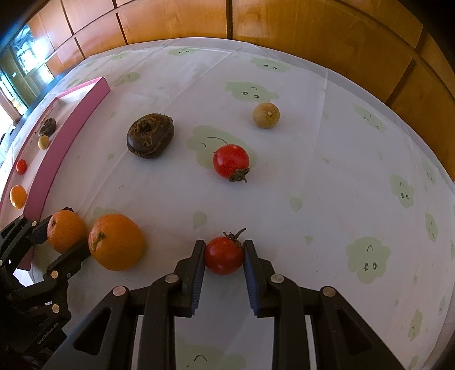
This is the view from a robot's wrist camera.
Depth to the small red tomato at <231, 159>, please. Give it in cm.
Maybe 12.7 cm.
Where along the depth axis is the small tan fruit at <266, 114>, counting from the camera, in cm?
The depth is 14.6 cm.
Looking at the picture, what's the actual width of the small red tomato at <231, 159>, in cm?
Approximately 2.8 cm.
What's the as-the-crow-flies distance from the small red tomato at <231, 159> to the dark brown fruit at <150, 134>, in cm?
approx 7.4 cm
